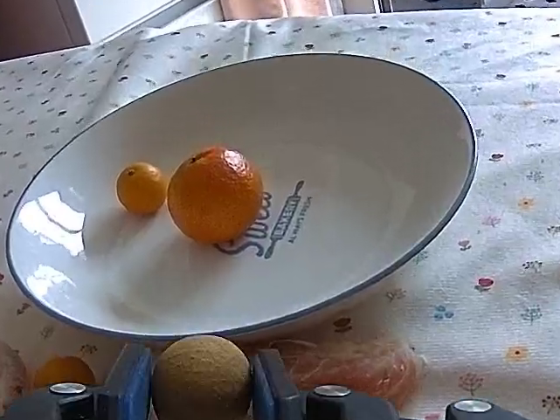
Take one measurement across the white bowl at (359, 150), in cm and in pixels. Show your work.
Physical size ≈ 19.5 cm
Opposite edges: (14, 277), (470, 125)
Size in pixels = √((470 - 14)² + (277 - 125)²) = 481 px
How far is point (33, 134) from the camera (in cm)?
46.3
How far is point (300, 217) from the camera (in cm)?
28.8
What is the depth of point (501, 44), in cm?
38.4
